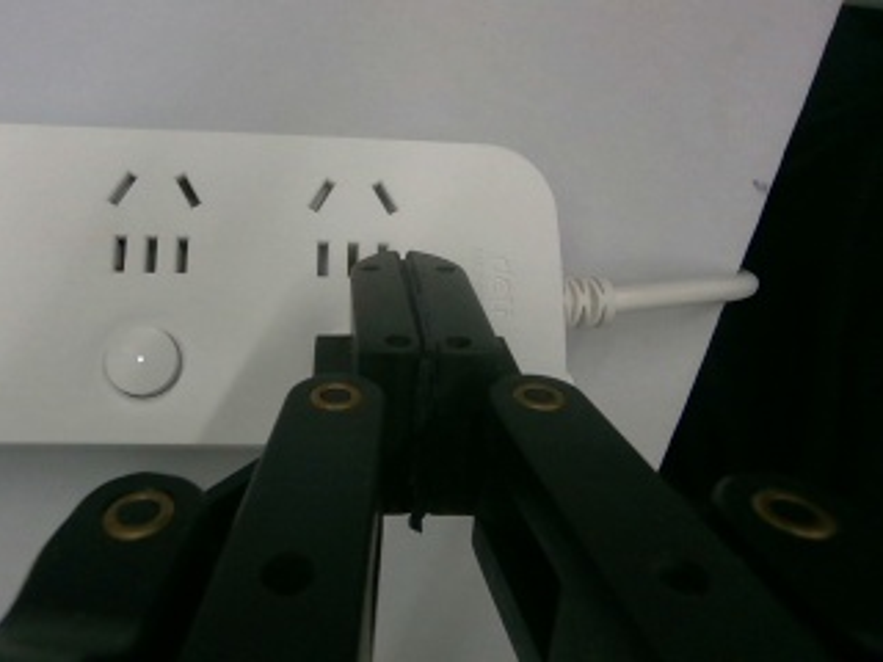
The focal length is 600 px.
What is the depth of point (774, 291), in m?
0.21
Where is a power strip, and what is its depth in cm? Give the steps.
Location: (67, 285)
Edge pixels: (169, 443), (172, 134)
Size in the image = √((172 − 169)² + (443 − 134)²) = 309 px
Real size ≈ 6.6 cm
Distance from the camera = focal length × real size / size in the image = 600 × 6.6 / 309 = 12.8 cm
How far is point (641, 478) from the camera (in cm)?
6.3
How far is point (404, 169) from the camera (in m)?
0.13
